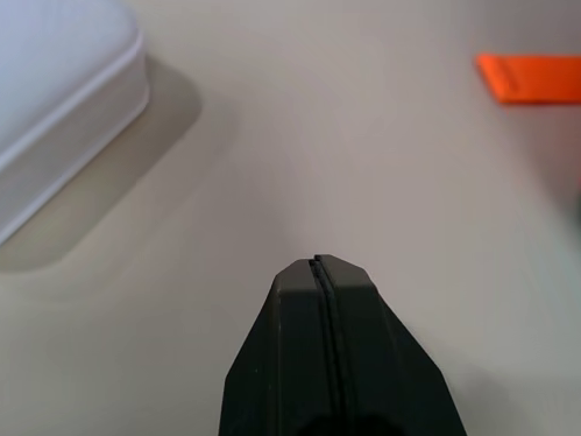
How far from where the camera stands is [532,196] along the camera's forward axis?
0.148m

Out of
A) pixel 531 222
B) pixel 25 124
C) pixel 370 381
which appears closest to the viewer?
pixel 370 381

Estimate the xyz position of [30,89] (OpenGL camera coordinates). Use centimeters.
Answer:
(-6.1, 3.0, -10.7)

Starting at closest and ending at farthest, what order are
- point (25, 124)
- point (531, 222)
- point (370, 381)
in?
1. point (370, 381)
2. point (25, 124)
3. point (531, 222)

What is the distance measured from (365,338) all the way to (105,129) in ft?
0.322

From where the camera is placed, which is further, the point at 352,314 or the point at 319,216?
the point at 319,216

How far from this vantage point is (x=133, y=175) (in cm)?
12.8

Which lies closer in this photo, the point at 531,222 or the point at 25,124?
the point at 25,124

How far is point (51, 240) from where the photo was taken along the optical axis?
116 mm

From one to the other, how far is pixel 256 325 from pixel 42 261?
69mm

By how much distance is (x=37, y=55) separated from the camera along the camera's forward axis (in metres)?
0.112

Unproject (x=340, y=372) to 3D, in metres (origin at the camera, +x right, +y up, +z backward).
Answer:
(0.007, -0.021, -0.061)

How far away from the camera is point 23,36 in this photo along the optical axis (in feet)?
0.367

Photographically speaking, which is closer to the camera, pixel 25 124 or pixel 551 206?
pixel 25 124

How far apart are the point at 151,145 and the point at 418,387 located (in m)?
0.103

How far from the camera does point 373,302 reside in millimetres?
72

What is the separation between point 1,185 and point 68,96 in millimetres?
26

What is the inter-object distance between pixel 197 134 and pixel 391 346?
3.78 inches

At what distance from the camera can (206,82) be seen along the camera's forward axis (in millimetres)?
149

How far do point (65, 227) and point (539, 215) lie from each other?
0.138 m

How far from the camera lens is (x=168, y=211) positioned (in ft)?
0.408

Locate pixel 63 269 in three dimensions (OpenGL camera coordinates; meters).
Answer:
(-0.057, -0.013, -0.113)

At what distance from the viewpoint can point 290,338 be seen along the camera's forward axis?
64 mm
